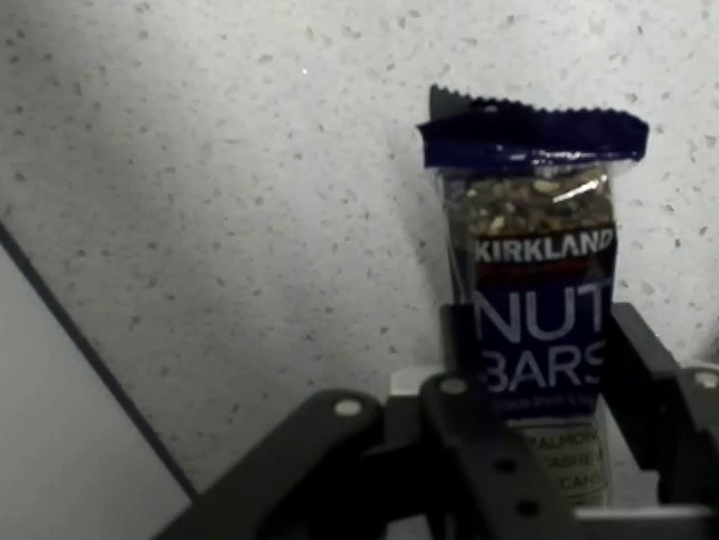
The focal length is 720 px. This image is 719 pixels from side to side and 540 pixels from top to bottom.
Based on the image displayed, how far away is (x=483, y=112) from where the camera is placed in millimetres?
144

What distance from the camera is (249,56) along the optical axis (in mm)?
193

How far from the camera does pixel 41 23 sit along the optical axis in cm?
19.8

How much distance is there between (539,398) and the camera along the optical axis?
6.02 inches

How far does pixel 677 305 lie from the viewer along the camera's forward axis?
204mm

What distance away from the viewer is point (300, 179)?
205 mm

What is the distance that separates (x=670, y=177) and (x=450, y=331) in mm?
82

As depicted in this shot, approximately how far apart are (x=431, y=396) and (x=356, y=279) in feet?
0.313

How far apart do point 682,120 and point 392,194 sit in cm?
7.9

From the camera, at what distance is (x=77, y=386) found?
0.760 feet

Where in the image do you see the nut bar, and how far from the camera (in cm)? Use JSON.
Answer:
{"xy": [544, 322], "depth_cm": 14.7}

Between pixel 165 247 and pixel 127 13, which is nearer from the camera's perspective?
pixel 127 13

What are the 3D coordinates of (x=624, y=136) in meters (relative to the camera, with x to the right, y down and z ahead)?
(0.053, -0.027, 0.141)

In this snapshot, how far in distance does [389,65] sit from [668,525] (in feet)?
0.443

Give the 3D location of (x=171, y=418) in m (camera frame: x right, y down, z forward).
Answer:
(-0.063, 0.050, 0.247)

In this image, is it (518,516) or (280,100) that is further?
(280,100)

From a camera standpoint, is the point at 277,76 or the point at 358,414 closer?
the point at 358,414

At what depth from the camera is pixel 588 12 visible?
0.175 metres
